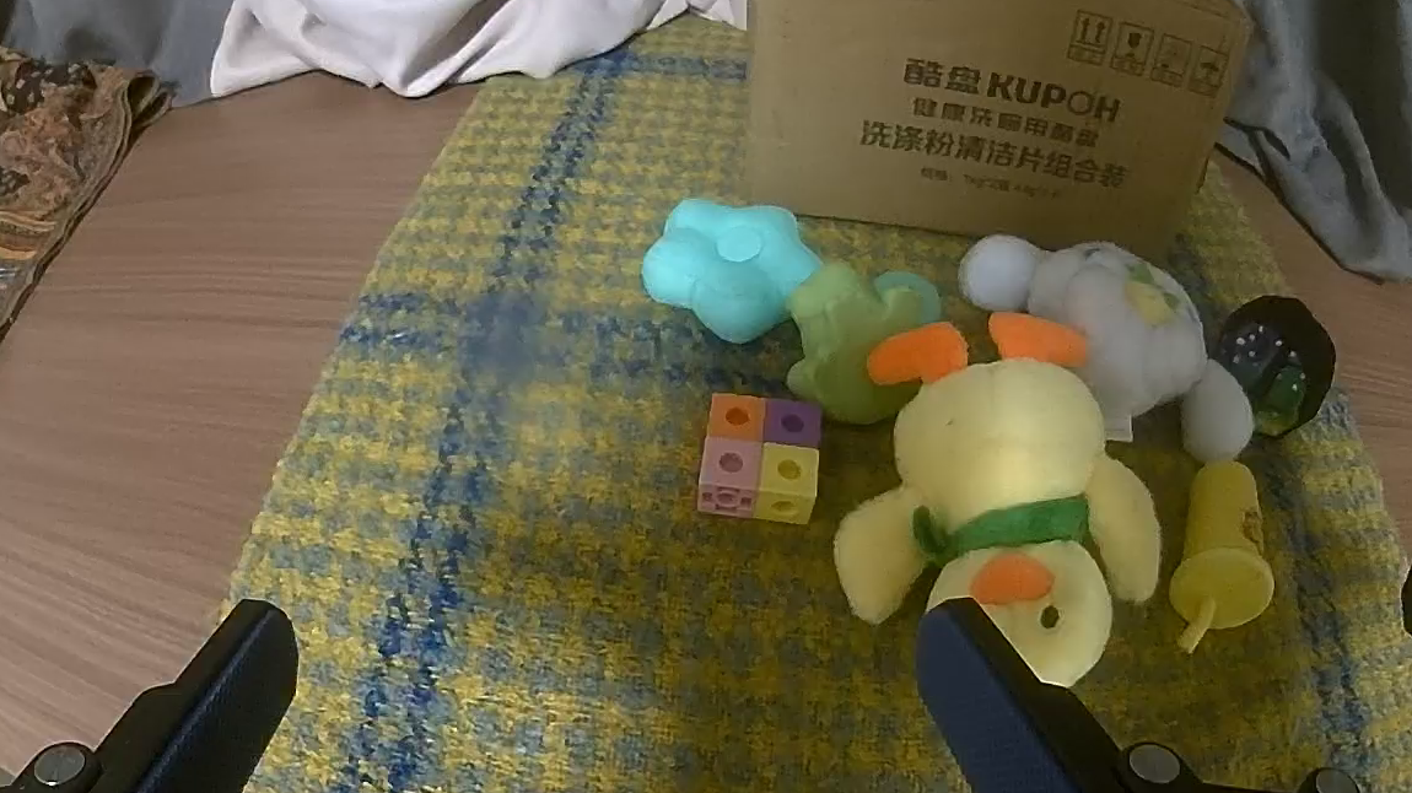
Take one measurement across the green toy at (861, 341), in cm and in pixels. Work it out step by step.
Actual size ~ 5.5 cm
Edges: (849, 424), (871, 278)
Size in pixels = sqrt((871 - 849)**2 + (424 - 278)**2) = 148 px
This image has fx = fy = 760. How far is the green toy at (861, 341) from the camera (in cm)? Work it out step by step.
Distance = focal length * actual size / size in pixels = 760 * 5.5 / 148 = 28.2 cm
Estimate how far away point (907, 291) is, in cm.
26.0
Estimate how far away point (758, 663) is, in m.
0.221
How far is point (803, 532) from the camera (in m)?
0.250
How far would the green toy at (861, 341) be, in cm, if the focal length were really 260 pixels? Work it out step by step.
Distance = focal length * actual size / size in pixels = 260 * 5.5 / 148 = 9.7 cm
